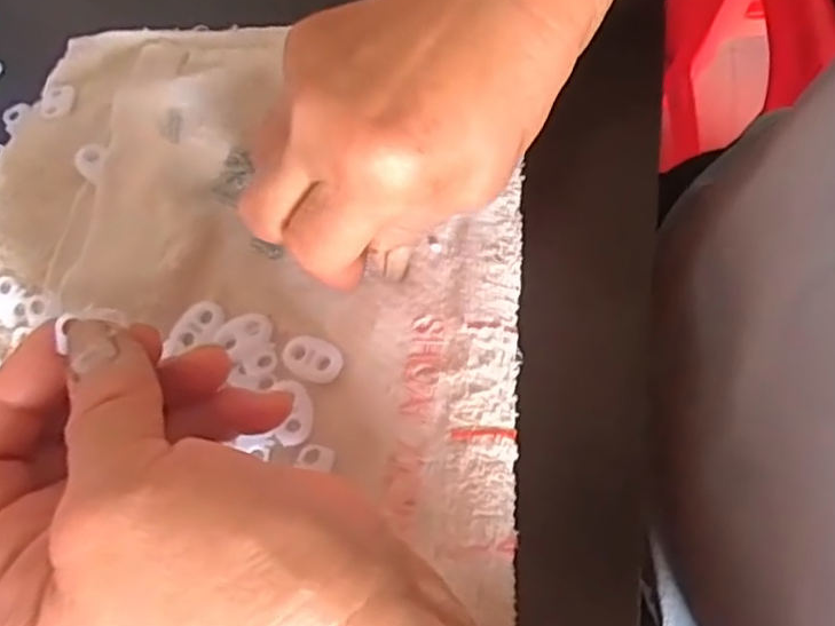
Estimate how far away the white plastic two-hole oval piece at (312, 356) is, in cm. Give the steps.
Endpoints: (281, 360), (344, 360)
Physical size: about 2.3 cm
Size in pixels = 344 - 281 = 63 px
Focal length: about 760 px
Distance = focal length * physical size / size in pixels = 760 * 2.3 / 63 = 27.7 cm
